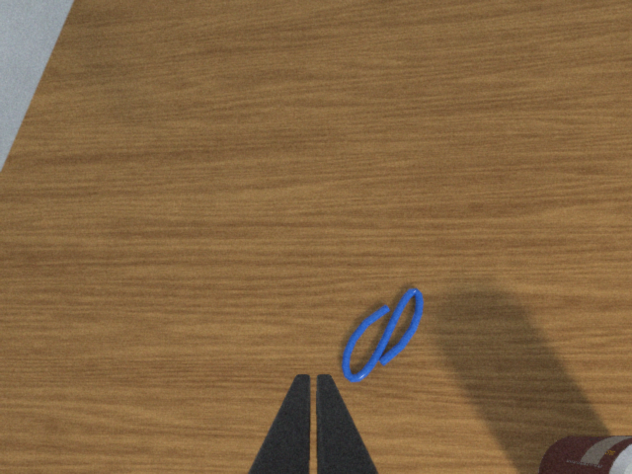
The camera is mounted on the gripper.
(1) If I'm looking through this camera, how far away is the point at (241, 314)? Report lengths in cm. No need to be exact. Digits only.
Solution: 39
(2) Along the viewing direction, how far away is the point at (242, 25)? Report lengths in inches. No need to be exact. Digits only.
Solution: 23
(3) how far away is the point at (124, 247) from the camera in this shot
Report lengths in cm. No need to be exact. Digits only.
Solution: 44
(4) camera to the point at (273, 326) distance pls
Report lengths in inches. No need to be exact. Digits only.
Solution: 15
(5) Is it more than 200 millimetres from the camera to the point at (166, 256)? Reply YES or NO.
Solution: YES
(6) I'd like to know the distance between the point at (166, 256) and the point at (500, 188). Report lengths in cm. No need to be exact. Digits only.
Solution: 35
